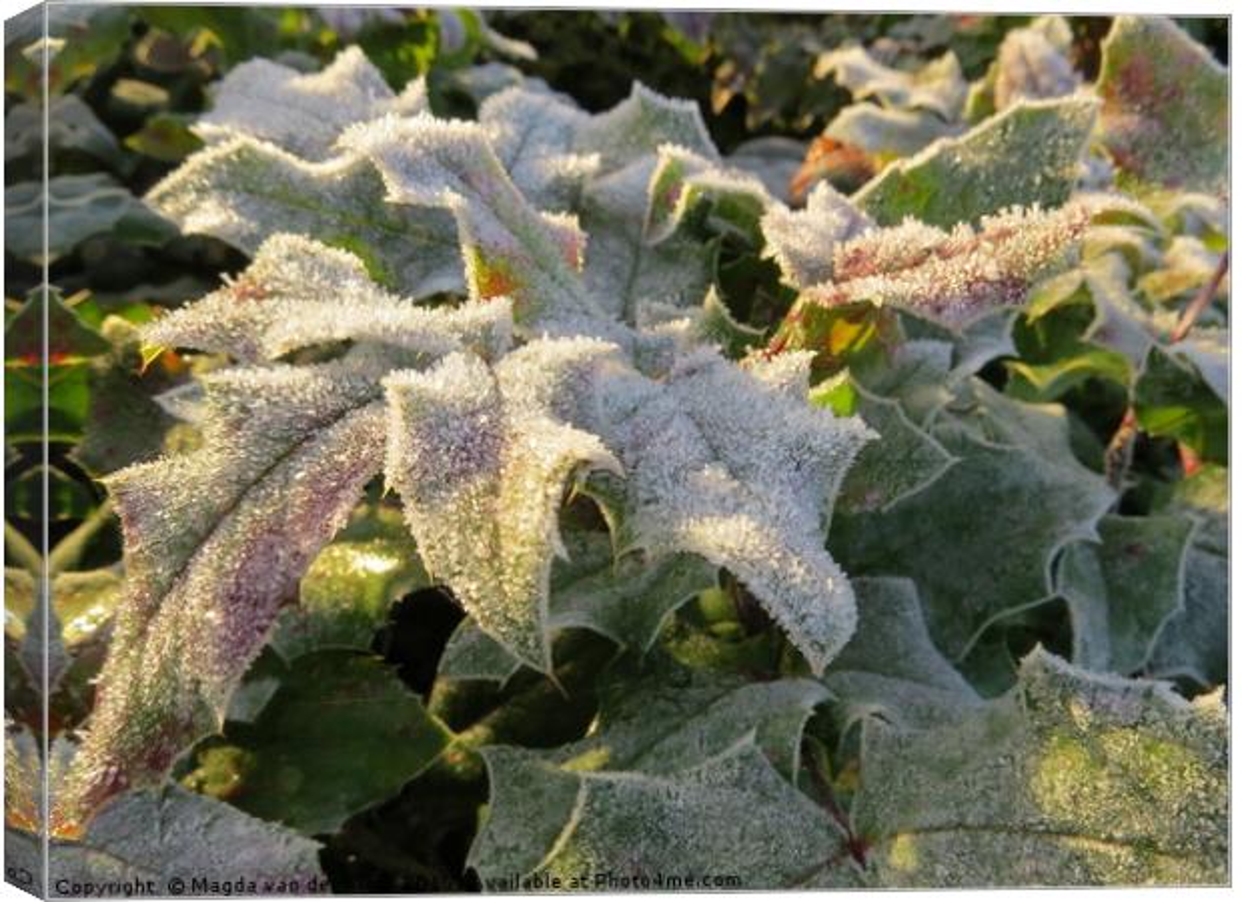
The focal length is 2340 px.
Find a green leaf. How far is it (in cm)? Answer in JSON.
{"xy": [650, 822], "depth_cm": 33.6}
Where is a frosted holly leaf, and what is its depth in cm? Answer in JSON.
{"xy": [221, 556], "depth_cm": 31.0}
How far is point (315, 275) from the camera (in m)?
0.345
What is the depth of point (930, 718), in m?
0.357
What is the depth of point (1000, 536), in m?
0.389
